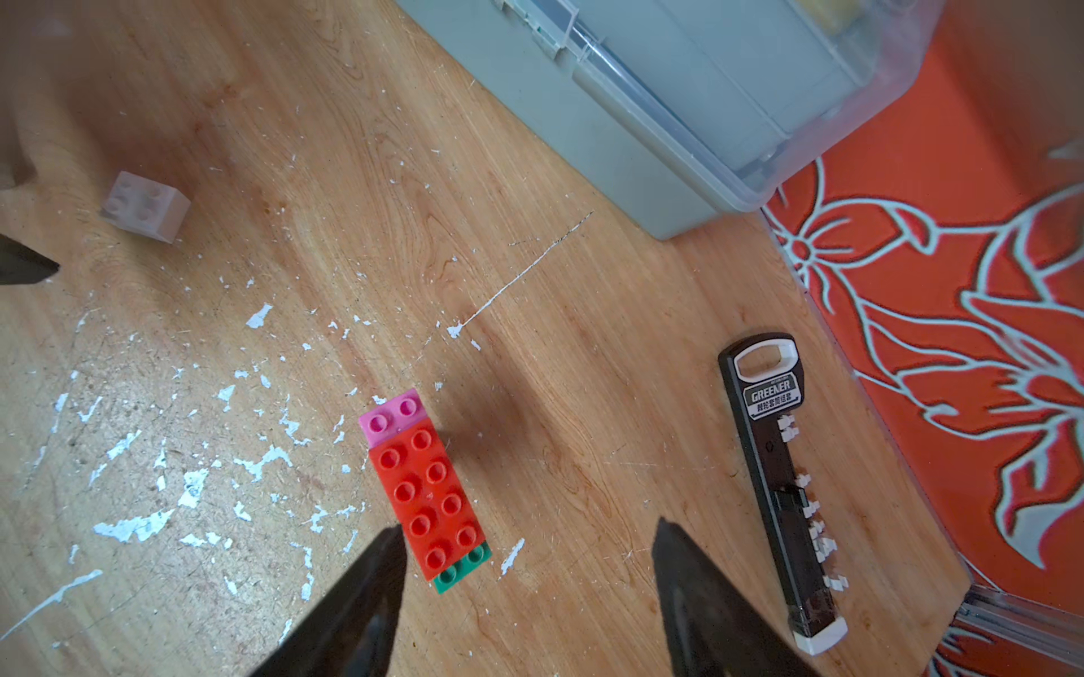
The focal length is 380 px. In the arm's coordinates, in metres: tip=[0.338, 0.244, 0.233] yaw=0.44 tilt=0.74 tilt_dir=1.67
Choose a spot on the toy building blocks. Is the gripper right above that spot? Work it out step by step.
Toy building blocks: pixel (427, 497)
Where the gripper would land: (452, 461)
Error right in the picture ≈ -0.022 m
Error up in the picture ≈ -0.005 m
Picture right, in the arm's axes = (cos(yaw), sin(yaw)) = (cos(0.44), sin(0.44)) = (0.905, 0.426)
Picture up, in the arm's axes = (-sin(yaw), cos(yaw)) = (-0.426, 0.905)
Move = error right × picture right + error up × picture up = -0.022 × (0.905, 0.426) + (-0.005) × (-0.426, 0.905) = (-0.018, -0.014) m
New position = tip + move = (0.338, 0.244) + (-0.018, -0.014) = (0.320, 0.230) m
Length of the move = √((-0.018)² + (-0.014)²) = 0.023 m
Lined up (within 0.02 m)? 0.023 ≥ 0.02, so no
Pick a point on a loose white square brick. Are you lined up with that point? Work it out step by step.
Loose white square brick: pixel (145, 207)
Where the gripper would land: (452, 461)
Error right in the picture ≈ -0.212 m
Error up in the picture ≈ 0.157 m
Picture right, in the arm's axes = (cos(yaw), sin(yaw)) = (cos(0.44), sin(0.44)) = (0.905, 0.426)
Picture up, in the arm's axes = (-sin(yaw), cos(yaw)) = (-0.426, 0.905)
Move = error right × picture right + error up × picture up = -0.212 × (0.905, 0.426) + 0.157 × (-0.426, 0.905) = (-0.259, 0.052) m
New position = tip + move = (0.338, 0.244) + (-0.259, 0.052) = (0.079, 0.296) m
Length of the move = √((-0.259)² + 0.052²) = 0.264 m
Lined up (within 0.02 m)? 0.264 ≥ 0.02, so no
